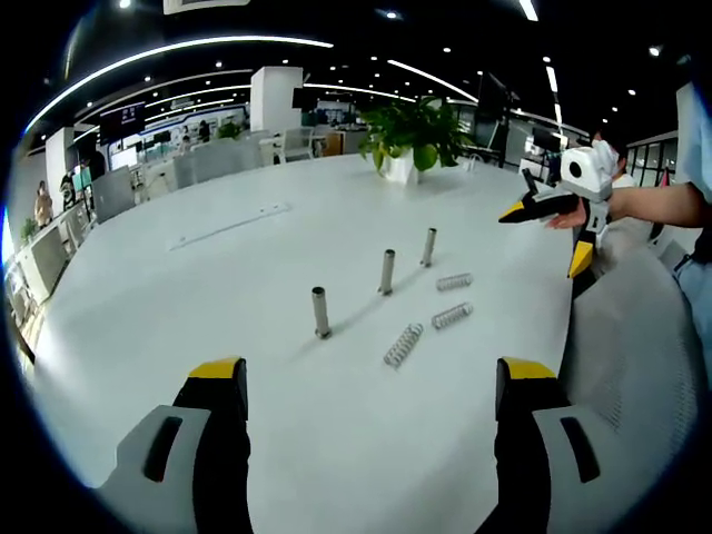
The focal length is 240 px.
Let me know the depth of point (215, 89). 4107 mm.
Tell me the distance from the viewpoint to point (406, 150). 663 mm.
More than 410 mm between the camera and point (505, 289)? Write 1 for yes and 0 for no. 0
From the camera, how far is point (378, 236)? 416 mm.
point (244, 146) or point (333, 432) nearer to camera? Point (333, 432).
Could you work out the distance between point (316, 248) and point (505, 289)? 299 mm.
